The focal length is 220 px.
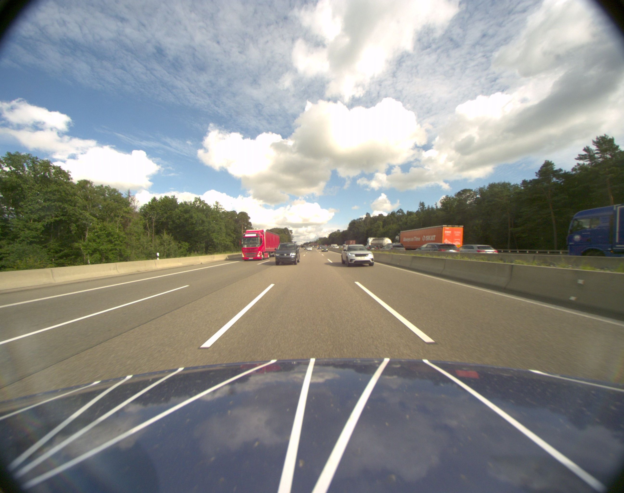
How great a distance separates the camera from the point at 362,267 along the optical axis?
654 inches

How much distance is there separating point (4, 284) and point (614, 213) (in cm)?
2971

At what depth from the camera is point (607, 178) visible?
36245 millimetres

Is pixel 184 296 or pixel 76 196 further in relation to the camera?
pixel 76 196

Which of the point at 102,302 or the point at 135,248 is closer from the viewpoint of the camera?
the point at 102,302

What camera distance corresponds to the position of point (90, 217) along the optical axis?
4433 centimetres

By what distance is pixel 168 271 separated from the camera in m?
17.5

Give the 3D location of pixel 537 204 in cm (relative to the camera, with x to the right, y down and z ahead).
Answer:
(4632, -910, 4518)

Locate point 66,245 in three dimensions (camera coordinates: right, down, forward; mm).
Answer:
(-55770, -741, 49592)

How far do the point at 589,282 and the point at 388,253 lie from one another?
14.8 meters

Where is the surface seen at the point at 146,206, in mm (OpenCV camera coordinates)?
(-51553, -13188, 67655)

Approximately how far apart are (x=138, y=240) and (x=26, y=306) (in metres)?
54.7

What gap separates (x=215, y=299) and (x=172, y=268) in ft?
50.8

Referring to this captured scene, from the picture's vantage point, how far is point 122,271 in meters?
14.9

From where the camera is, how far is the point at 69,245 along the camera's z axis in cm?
5165

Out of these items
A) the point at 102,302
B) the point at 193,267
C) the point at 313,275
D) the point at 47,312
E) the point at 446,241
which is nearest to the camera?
the point at 47,312

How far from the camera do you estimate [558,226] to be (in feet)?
153

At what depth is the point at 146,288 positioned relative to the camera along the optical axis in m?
9.83

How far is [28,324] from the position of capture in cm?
528

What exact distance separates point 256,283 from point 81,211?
5356cm

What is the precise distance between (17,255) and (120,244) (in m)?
11.5

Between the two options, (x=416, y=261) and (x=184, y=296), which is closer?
(x=184, y=296)

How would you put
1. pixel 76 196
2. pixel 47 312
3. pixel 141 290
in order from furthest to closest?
1. pixel 76 196
2. pixel 141 290
3. pixel 47 312
